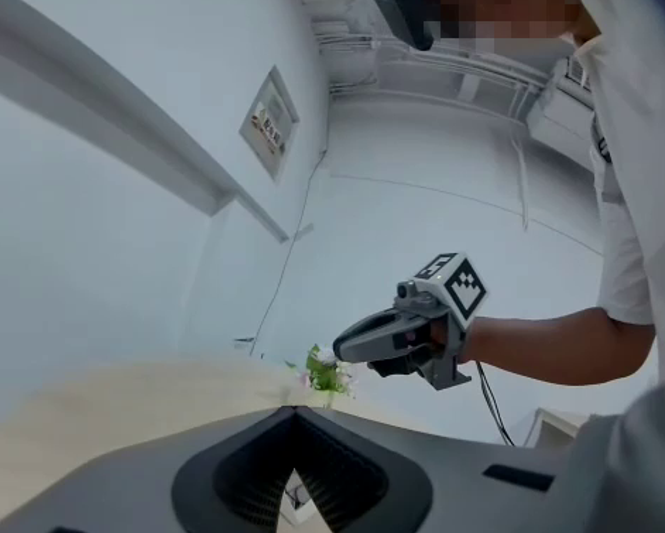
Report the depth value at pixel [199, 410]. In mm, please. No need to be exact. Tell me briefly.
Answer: I'd say 313 mm.
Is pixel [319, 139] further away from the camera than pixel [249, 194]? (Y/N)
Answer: Y
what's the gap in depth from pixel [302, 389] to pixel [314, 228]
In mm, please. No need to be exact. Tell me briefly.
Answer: It's 1239 mm farther away.
